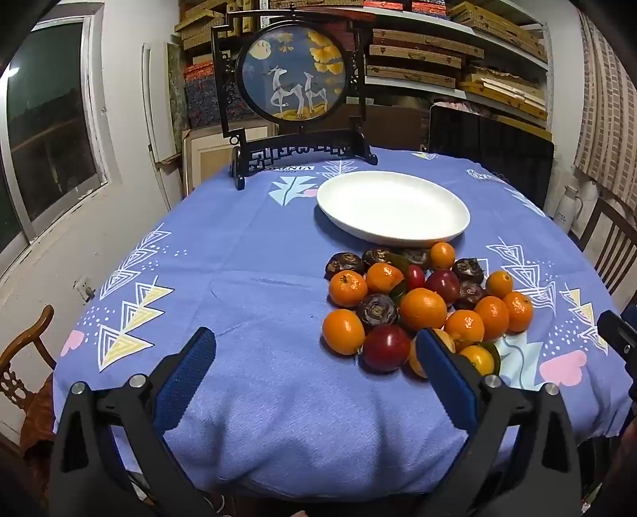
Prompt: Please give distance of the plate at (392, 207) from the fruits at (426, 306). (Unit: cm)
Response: Approx. 26.2 cm

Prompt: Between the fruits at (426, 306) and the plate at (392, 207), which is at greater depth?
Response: The plate

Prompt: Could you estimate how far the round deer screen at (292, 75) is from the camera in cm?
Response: Approx. 48.4 cm

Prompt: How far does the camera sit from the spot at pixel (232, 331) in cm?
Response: Approx. 22.2 cm

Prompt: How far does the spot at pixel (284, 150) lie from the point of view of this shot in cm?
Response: Approx. 59.8 cm

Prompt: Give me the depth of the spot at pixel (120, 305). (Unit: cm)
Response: Approx. 23.7 cm

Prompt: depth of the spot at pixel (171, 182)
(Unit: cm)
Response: Approx. 137.1 cm

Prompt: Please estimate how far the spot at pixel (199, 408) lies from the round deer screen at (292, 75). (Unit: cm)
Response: Approx. 67.2 cm

